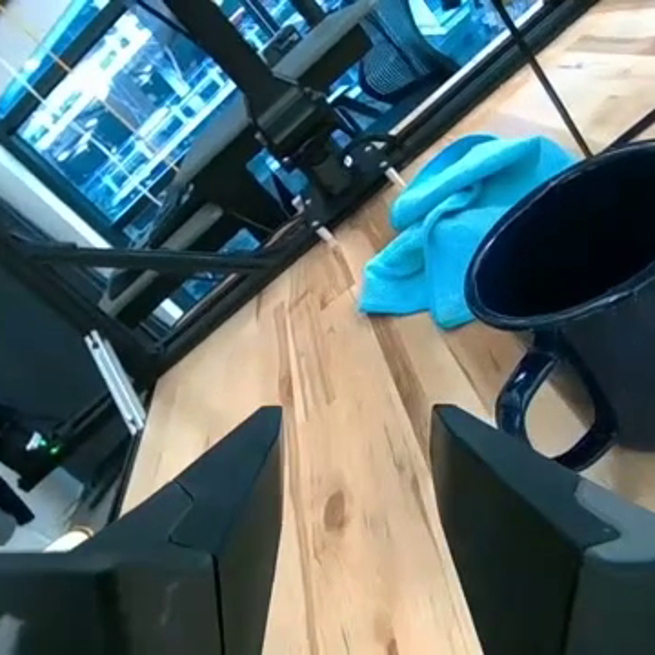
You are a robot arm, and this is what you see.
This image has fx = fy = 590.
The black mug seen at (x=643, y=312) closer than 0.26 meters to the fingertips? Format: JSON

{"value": true}

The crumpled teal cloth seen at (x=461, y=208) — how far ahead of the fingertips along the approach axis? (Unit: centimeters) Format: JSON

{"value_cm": 38.3}

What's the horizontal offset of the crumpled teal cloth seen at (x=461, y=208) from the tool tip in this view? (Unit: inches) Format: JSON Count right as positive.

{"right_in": 4.4}

